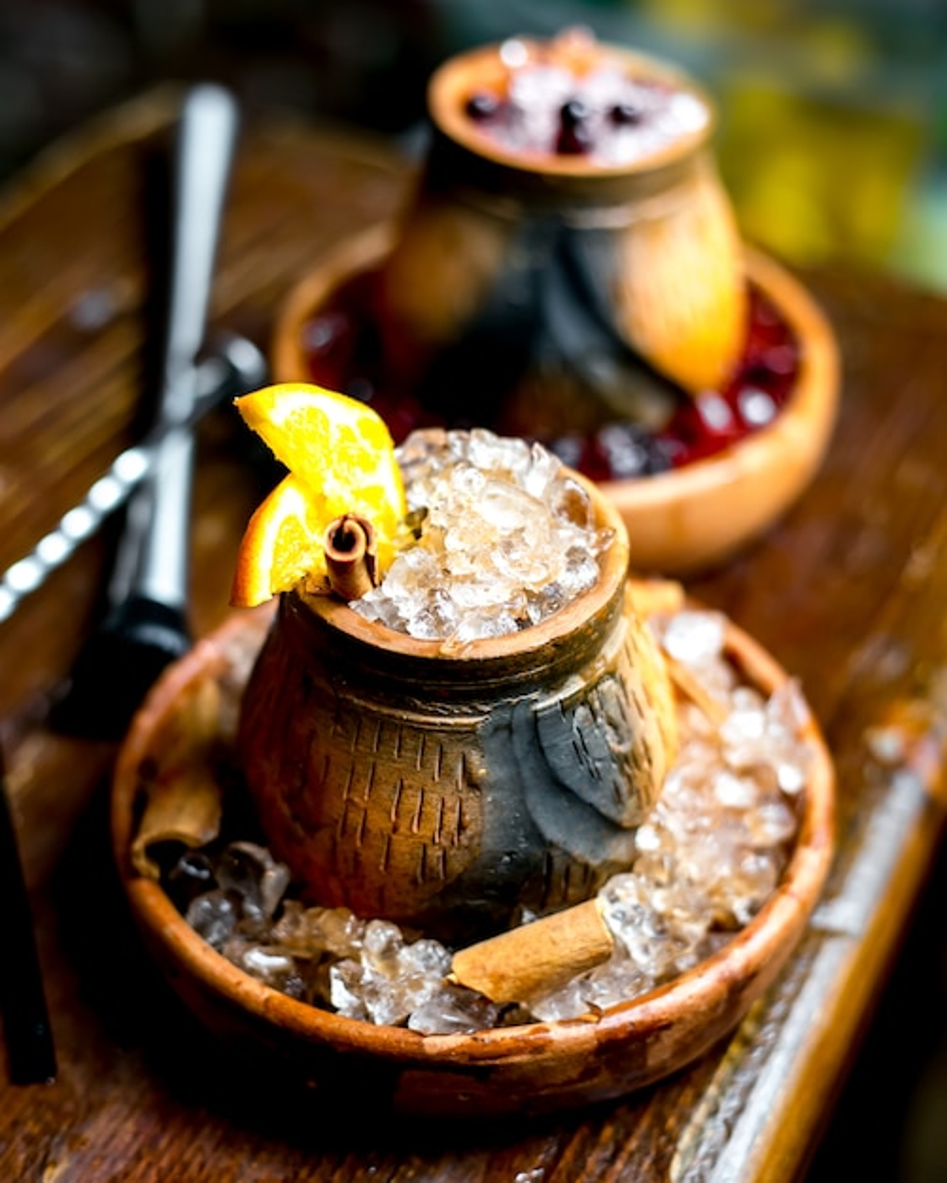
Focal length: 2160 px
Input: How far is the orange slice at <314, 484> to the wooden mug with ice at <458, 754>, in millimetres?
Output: 70
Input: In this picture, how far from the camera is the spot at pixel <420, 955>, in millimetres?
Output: 513
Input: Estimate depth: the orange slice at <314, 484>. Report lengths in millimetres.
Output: 491
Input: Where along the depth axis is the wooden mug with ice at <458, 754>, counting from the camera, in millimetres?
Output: 495
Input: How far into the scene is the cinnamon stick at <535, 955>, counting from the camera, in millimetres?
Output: 504
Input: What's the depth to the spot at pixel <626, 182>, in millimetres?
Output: 674
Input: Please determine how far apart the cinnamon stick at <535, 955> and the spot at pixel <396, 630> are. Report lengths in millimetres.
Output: 83
